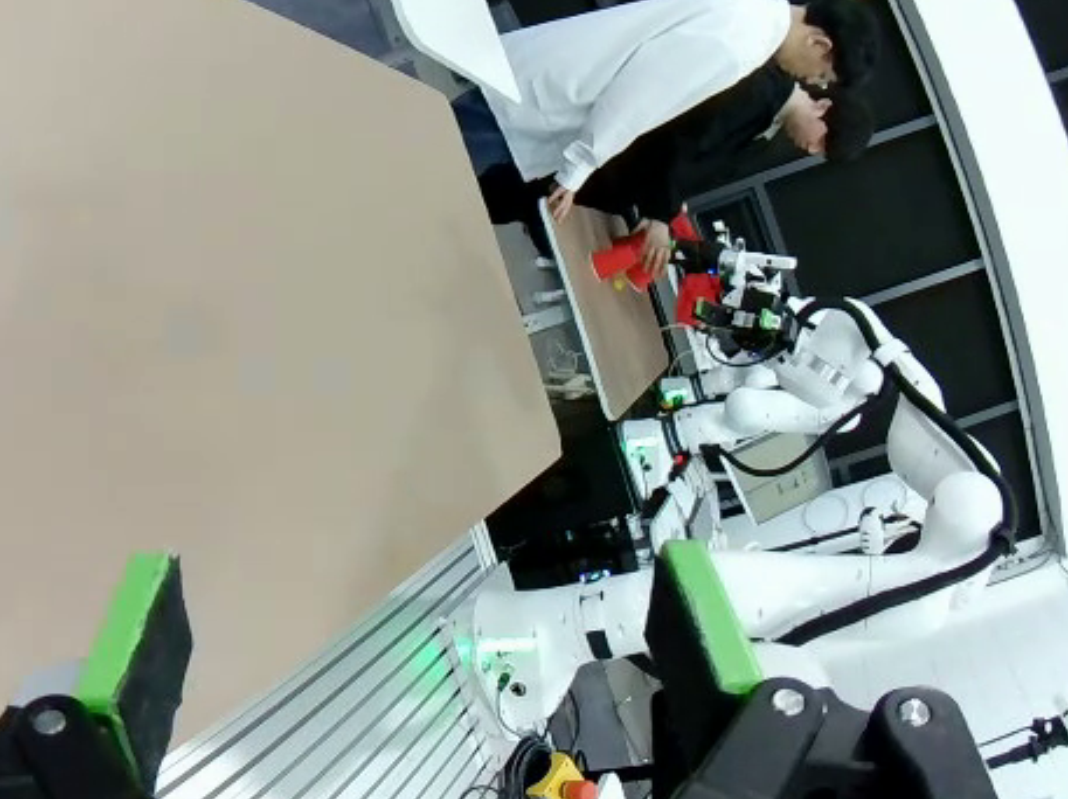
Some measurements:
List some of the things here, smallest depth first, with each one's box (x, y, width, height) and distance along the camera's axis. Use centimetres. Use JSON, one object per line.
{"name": "red cup", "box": [591, 231, 52, 49], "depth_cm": 225.5}
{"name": "white table", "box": [540, 201, 131, 220], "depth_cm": 235.1}

